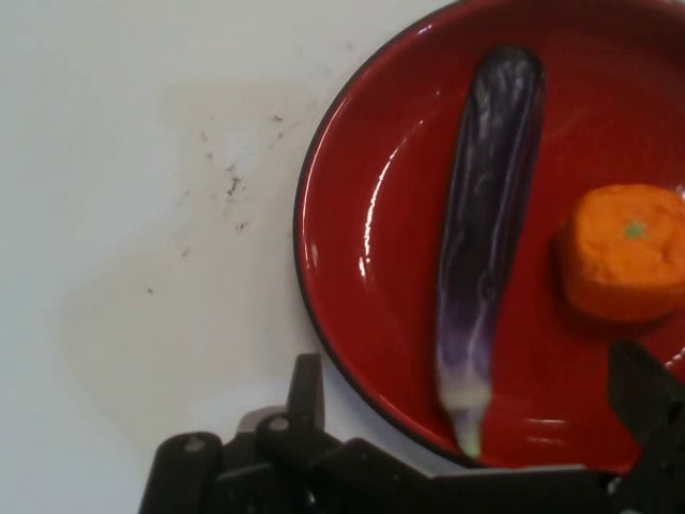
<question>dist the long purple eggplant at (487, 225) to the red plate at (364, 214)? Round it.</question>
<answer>7 cm.</answer>
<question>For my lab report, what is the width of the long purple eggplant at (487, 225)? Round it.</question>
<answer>3 cm.</answer>
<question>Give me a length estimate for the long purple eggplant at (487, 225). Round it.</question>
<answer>18 cm.</answer>
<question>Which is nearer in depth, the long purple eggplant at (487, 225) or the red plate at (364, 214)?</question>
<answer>The long purple eggplant.</answer>
